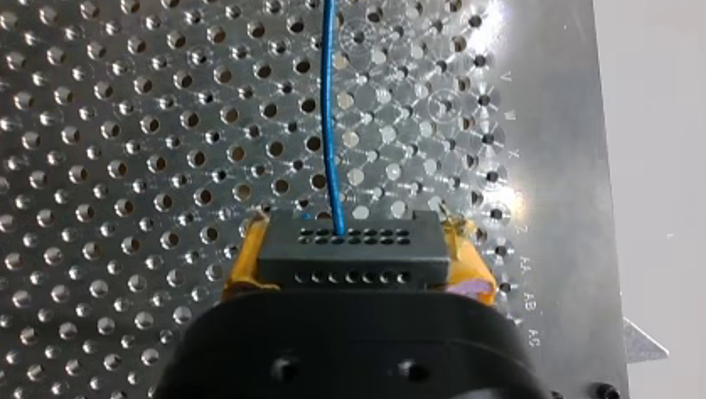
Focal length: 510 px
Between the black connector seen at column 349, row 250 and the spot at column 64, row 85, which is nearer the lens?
The black connector seen at column 349, row 250
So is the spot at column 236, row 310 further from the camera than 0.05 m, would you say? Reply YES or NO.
YES
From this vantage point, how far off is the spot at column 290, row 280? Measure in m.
0.111 m
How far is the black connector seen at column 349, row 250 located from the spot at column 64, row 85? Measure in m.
0.230 m
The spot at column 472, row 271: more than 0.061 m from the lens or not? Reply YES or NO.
YES
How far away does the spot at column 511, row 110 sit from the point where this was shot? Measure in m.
0.274 m
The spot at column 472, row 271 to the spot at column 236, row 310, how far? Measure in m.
0.056 m
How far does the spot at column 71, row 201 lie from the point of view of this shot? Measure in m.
0.273 m
